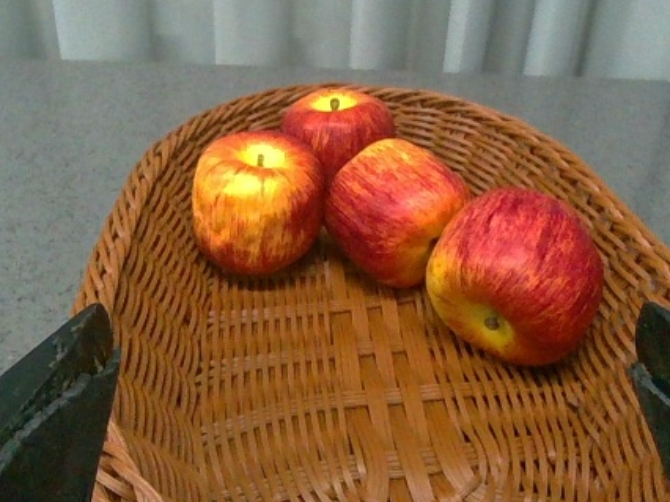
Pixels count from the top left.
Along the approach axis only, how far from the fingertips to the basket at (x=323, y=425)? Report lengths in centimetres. 9
